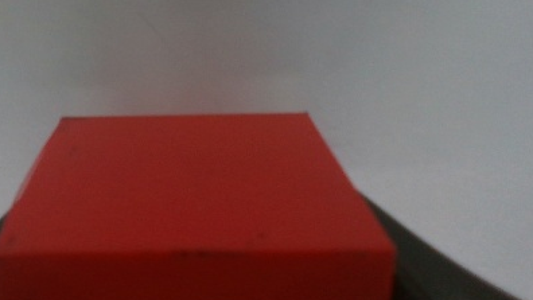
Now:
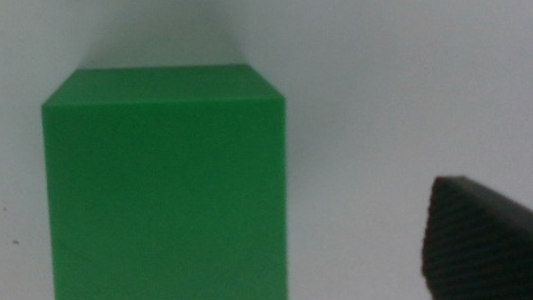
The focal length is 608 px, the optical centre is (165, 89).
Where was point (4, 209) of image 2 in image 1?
out of view
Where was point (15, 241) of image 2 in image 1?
out of view
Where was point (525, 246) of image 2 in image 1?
on the gripper
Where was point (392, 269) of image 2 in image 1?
out of view
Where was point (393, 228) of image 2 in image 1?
out of view
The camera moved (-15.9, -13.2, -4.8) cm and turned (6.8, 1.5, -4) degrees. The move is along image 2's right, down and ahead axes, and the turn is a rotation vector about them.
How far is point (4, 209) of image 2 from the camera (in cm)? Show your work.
Same point in image 1: out of view, so can't triangulate
Depth ≈ 17.8 cm
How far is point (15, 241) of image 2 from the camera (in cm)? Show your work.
Same point in image 1: out of view, so can't triangulate
Depth ≈ 18.0 cm
